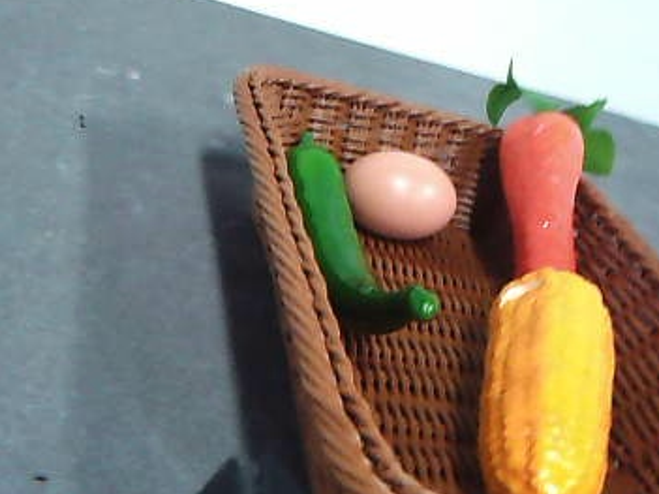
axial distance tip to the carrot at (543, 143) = 13 inches
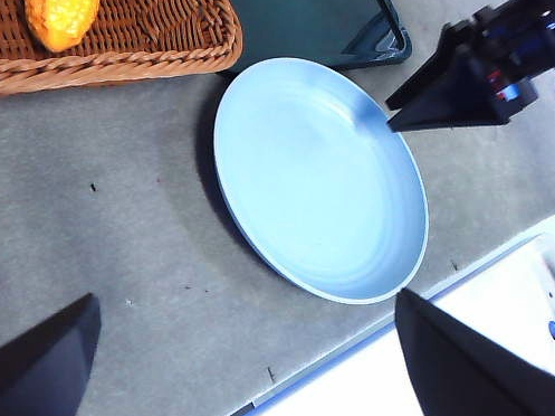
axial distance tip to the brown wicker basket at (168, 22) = 11 inches
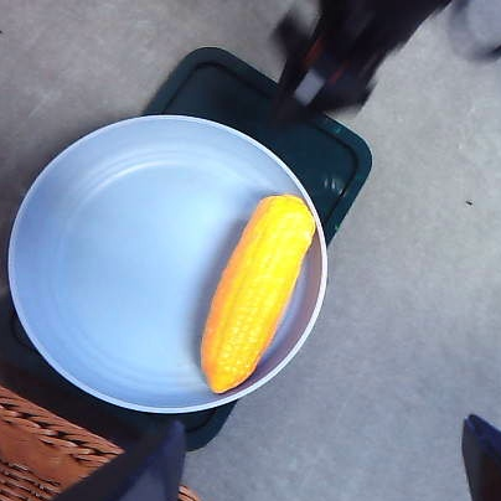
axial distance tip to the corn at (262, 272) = 10 inches
